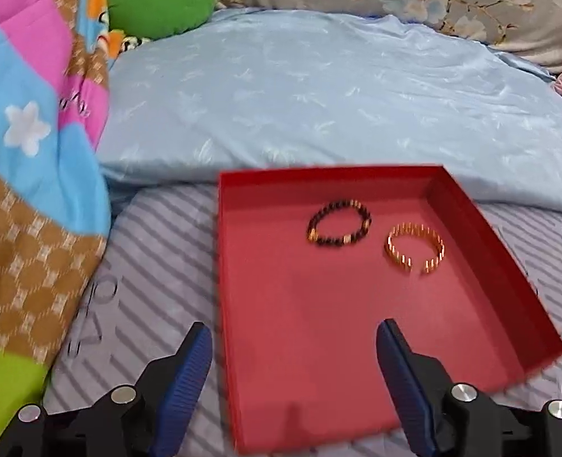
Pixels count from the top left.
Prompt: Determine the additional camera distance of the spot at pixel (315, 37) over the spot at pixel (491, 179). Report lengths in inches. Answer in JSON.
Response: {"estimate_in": 14.9}

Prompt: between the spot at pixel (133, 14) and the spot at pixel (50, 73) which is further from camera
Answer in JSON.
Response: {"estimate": "spot at pixel (133, 14)"}

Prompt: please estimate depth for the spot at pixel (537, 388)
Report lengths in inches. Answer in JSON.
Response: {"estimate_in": 8.0}

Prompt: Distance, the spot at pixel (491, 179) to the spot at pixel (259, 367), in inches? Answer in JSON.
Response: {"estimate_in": 13.2}

